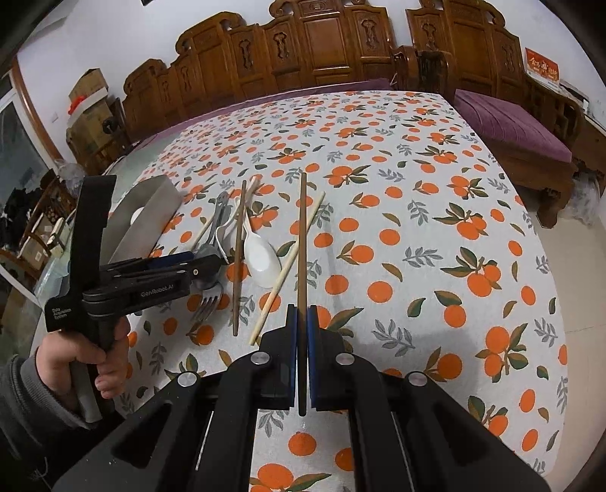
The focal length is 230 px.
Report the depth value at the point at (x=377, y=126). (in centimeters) approx. 36.9 cm
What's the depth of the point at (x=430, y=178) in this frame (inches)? approx. 10.2 in
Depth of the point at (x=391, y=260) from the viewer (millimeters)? approx. 207 mm
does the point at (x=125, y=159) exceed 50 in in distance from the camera no
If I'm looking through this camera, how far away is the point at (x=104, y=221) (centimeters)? approx. 12.4 cm
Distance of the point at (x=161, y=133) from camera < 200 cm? yes
